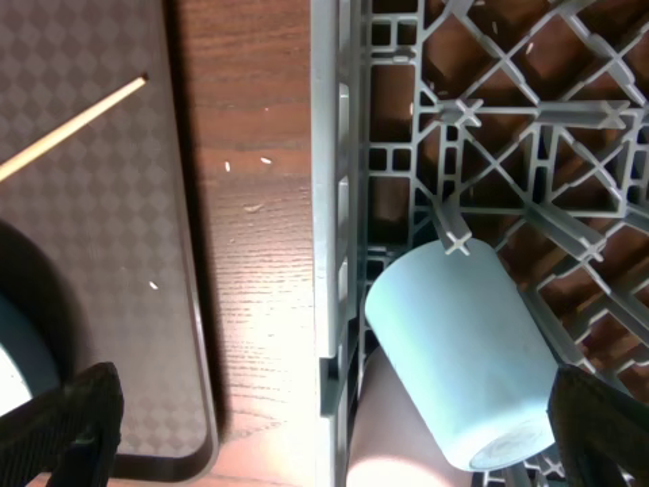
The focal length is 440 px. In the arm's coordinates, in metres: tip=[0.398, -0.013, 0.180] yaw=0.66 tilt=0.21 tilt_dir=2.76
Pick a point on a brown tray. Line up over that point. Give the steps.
Brown tray: pixel (70, 238)
Spot straight below the gripper: (376, 226)
Gap right in the picture ≈ -0.214 m
Gap up in the picture ≈ -0.016 m
Picture right, in the arm's axes = (cos(yaw), sin(yaw)) = (cos(0.66), sin(0.66)) = (0.790, 0.613)
Picture up, in the arm's axes = (-sin(yaw), cos(yaw)) = (-0.613, 0.790)
Move = gap right · picture right + gap up · picture up = -0.214 · (0.790, 0.613) + (-0.016) · (-0.613, 0.790) = (-0.159, -0.144) m
Goal = tip + move = (0.398, -0.013) + (-0.159, -0.144) = (0.239, -0.157) m
Length of the move = √((-0.159)² + (-0.144)²) = 0.215 m
Lined up before moving (within 0.02 m)? 0.215 ≥ 0.02, so no
